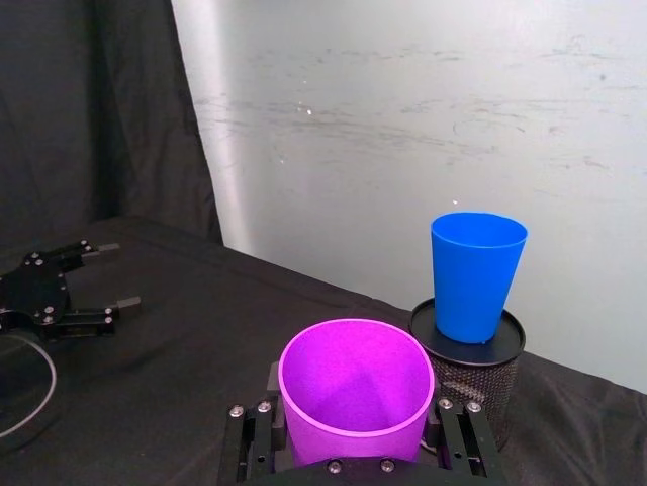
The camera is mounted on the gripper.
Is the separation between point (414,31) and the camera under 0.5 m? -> no
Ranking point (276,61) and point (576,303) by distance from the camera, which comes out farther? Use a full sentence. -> Of point (276,61) and point (576,303), the one sitting further away is point (276,61).
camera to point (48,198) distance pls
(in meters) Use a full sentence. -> Relative to the camera, point (48,198) sits at a depth of 0.739 m.
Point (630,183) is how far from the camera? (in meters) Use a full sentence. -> The distance from the camera to point (630,183) is 0.547 m.
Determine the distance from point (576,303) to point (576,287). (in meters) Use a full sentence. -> The Euclidean distance from point (576,303) to point (576,287) measures 0.030 m.
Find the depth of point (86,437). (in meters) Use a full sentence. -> Relative to the camera, point (86,437) sits at a depth of 0.337 m.
